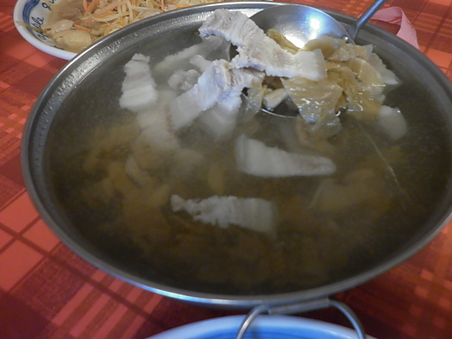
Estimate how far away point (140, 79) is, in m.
0.305
